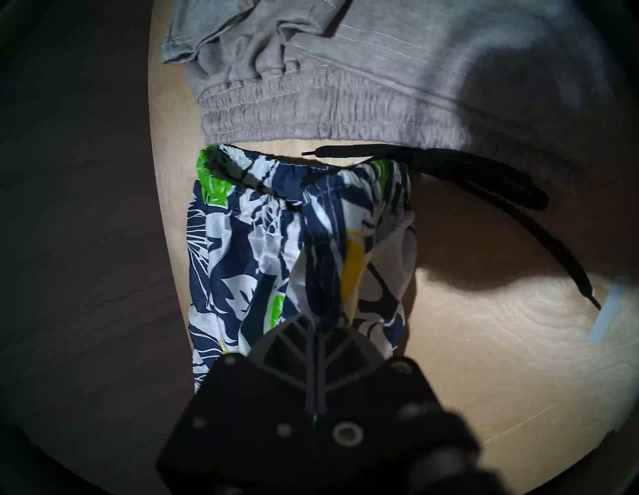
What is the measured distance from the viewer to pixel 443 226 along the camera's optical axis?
14.1cm

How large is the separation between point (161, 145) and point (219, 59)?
185 mm

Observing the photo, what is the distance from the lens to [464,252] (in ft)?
0.453

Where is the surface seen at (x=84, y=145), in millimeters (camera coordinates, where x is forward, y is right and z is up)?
(578, -681, 296)

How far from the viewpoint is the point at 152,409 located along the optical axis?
0.957 metres

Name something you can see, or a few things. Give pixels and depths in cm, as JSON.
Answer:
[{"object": "black drawstring", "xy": [483, 180], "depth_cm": 11.6}]

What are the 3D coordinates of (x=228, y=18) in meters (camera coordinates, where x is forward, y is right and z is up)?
(0.160, -0.070, 0.181)

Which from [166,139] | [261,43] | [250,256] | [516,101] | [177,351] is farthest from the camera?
[177,351]

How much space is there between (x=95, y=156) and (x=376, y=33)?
0.877 metres

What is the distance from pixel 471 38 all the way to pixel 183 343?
1.287 m

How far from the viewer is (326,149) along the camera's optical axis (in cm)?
16.7

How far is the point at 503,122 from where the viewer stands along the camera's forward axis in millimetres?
92

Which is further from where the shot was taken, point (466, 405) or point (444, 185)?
point (466, 405)

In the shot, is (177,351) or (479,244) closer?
(479,244)

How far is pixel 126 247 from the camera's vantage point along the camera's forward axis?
0.766m

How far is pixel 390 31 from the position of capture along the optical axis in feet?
0.336

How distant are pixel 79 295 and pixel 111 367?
1.082 ft

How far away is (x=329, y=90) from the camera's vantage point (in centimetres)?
13.6
